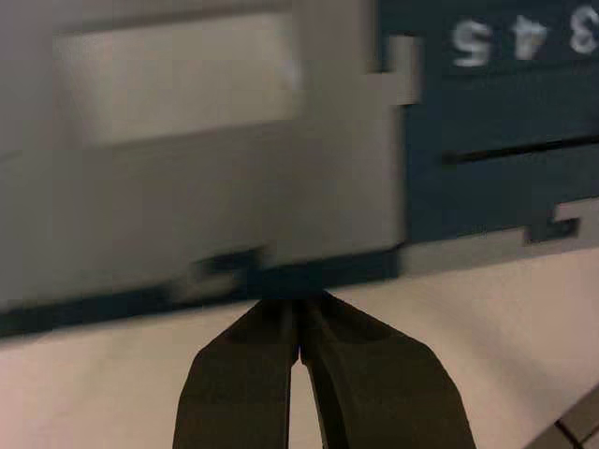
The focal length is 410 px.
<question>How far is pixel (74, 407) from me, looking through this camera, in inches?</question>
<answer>around 7.9 in</answer>
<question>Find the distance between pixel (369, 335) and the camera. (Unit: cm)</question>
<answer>around 9.3 cm</answer>
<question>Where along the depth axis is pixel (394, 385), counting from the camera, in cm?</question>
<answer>around 7.4 cm</answer>
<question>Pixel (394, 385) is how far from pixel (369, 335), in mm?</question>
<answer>around 20 mm</answer>
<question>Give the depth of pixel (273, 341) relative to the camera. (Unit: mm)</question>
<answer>around 90 mm</answer>
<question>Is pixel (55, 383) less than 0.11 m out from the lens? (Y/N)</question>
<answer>N</answer>
